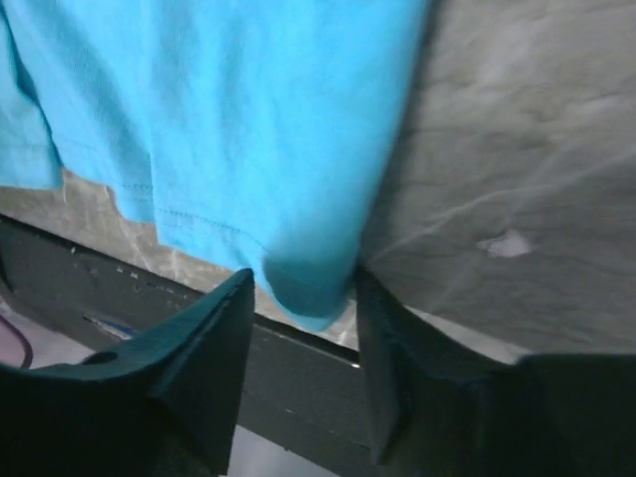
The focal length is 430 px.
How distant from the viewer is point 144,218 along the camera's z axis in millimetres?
173

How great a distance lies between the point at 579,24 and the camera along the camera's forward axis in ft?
0.258

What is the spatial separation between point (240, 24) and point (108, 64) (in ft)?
0.200

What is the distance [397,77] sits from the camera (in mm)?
95

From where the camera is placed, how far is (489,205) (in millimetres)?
110

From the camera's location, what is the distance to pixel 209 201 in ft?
0.499

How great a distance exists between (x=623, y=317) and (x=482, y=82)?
7.2 centimetres

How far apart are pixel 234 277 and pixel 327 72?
0.226 ft

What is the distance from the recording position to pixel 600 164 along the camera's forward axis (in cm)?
9.2

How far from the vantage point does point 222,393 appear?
0.098 metres

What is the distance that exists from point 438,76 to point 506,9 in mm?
19

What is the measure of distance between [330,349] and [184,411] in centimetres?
12.0

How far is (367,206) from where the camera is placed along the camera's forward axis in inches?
4.85

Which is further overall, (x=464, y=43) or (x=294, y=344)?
(x=294, y=344)

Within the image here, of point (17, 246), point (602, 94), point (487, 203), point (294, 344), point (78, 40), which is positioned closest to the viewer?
point (602, 94)

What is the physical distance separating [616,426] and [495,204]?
0.279ft

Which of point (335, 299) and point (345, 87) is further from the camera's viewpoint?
point (335, 299)

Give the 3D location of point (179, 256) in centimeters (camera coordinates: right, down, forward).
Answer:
(-6.5, 0.8, 20.2)

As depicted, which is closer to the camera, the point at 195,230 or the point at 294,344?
the point at 195,230

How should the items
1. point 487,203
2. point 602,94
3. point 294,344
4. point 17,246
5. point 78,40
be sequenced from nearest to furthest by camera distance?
point 602,94 → point 487,203 → point 78,40 → point 294,344 → point 17,246

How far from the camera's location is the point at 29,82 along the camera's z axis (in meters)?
0.170

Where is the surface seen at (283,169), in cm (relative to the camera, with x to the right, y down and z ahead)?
(-1.0, -2.0, 12.4)

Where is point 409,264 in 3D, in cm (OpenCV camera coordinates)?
(2.9, 0.8, 13.6)
